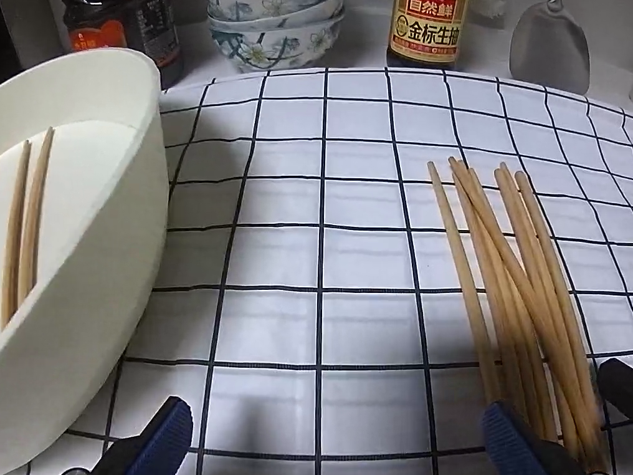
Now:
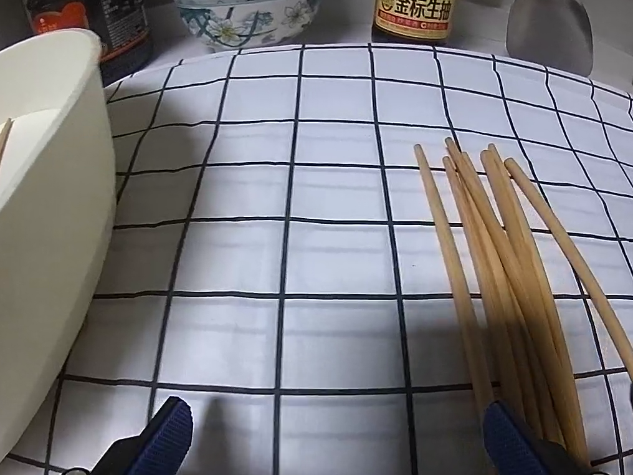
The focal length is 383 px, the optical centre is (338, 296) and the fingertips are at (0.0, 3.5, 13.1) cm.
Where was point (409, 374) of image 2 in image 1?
[426, 353]
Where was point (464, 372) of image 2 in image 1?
[472, 352]
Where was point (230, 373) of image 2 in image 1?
[277, 352]
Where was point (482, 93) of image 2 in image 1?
[487, 114]
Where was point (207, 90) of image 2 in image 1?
[242, 109]
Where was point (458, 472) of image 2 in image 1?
[469, 434]
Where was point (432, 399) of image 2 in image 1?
[446, 373]
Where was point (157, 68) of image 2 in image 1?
[192, 85]
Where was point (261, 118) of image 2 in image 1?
[292, 135]
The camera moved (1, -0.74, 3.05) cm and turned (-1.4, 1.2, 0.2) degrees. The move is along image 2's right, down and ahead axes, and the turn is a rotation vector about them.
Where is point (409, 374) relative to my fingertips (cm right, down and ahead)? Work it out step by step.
Same point in image 1: (426, 353)
Lens distortion: small
With the camera's turn undone = (426, 353) rotated by (1.4, -1.2, -0.2) degrees = (417, 343)
Shift in y = 343 - 374 = -31 px
Pixels from centre = 343 - 296 = 47 px
Depth = (focal length × move down - pixels from centre × move ahead) / shift = (383 × (-0.74) - 47 × 3.05) / (-31) = (-283.42 - 143.35) / (-31) = -426.77 / (-31) = 13.8 cm
Right of the camera = (x - centre x) × depth / focal length = (409 - 338) × 13.8 / 383 = 2.6 cm
Down from the camera = (y - centre y) × depth / focal length = (374 - 296) × 13.8 / 383 = 2.8 cm
Offset = (right, down, depth) - fingertips = (2.6, 2.8, 13.8) - (0.0, 3.5, 13.1) = (2.6, -0.7, 0.7) cm
Is that point where the fingertips would close? maybe
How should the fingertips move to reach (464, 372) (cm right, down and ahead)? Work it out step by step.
Same point in image 1: (472, 352)
Lens distortion: small
With the camera's turn undone = (472, 352) rotated by (1.4, -1.2, -0.2) degrees = (463, 342)
Shift in y = 342 - 372 = -30 px
Pixels from centre = 342 - 296 = 46 px
Depth = (focal length × move down - pixels from centre × move ahead) / shift = (383 × (-0.74) - 46 × 3.05) / (-30) = (-283.42 - 140.3) / (-30) = -423.72 / (-30) = 14.1 cm
Right of the camera ≈ 4.9 cm
Down from the camera ≈ 3.0 cm
Offset = (right, down, depth) - fingertips = (4.9, 3.0, 14.1) - (0.0, 3.5, 13.1) = (4.9, -0.5, 1.0) cm
Is that point where the fingertips would close? maybe
